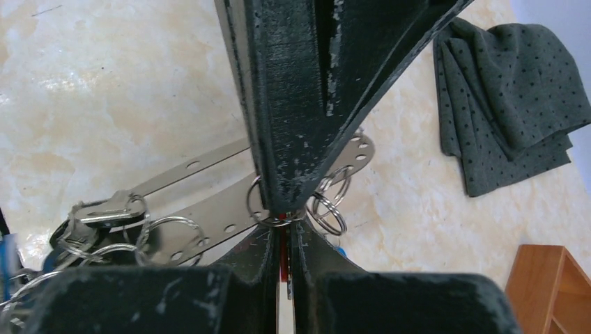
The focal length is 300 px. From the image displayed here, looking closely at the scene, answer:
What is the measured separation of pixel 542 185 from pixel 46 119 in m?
0.597

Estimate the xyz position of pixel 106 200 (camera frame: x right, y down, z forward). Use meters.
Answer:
(-0.114, 0.019, 0.180)

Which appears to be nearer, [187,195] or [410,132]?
[187,195]

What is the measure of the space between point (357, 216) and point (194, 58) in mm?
201

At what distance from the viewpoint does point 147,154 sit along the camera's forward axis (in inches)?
8.52

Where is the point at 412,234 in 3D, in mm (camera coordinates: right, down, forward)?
(122, 69, 314)

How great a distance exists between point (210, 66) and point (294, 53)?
20.0 cm

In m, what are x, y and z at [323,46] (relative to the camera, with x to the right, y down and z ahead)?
(0.007, -0.030, 0.075)

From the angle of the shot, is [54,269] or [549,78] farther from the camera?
[549,78]

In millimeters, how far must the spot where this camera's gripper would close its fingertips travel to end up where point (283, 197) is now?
54

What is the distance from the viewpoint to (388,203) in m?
0.307

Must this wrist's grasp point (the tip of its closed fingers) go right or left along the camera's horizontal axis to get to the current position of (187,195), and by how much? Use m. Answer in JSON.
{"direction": "left", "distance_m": 0.077}

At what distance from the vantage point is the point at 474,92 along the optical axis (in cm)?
37.4

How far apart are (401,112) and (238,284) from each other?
1.112 ft

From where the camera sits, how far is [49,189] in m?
0.187

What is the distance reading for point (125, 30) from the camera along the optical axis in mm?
225

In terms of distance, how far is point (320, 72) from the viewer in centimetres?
7.7

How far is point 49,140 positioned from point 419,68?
373mm

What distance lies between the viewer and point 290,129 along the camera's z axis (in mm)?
83

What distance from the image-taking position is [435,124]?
1.192 feet

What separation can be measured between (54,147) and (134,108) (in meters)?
0.055

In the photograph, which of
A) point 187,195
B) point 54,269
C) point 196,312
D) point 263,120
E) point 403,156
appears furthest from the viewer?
point 403,156

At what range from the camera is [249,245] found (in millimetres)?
91

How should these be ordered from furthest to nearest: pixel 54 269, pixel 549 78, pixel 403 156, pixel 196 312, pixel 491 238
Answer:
1. pixel 549 78
2. pixel 491 238
3. pixel 403 156
4. pixel 54 269
5. pixel 196 312

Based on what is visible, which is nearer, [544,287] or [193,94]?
[193,94]

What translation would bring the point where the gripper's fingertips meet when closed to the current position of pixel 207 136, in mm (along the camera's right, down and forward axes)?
(-66, -47, 89)

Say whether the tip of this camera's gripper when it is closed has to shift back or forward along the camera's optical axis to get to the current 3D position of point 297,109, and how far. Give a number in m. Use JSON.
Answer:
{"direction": "back", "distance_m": 0.069}
